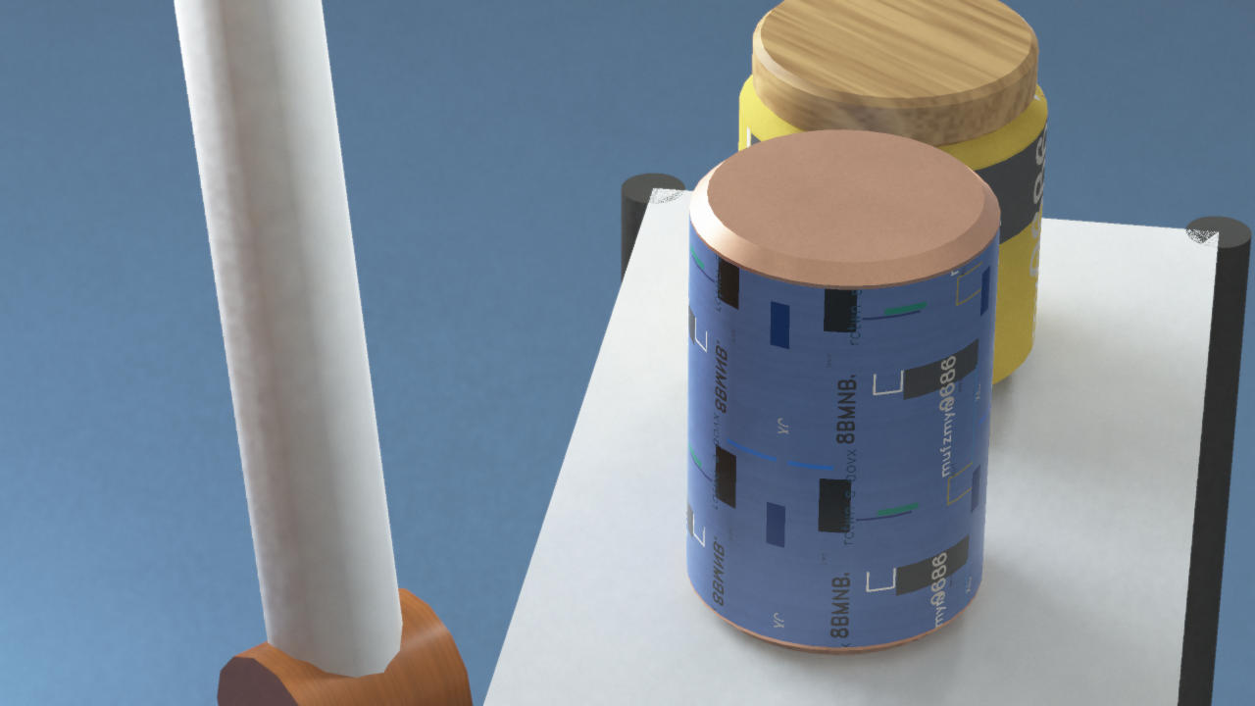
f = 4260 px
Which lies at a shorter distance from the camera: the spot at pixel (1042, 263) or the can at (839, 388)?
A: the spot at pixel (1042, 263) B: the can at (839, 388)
B
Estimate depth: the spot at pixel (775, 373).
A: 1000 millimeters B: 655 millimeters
A
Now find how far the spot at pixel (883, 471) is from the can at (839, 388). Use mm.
26 millimeters.
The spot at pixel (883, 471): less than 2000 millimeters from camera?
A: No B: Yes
B
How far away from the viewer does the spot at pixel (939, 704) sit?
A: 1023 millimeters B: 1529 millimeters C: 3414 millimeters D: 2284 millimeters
A
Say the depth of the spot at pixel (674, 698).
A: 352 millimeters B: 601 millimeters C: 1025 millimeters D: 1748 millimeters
C
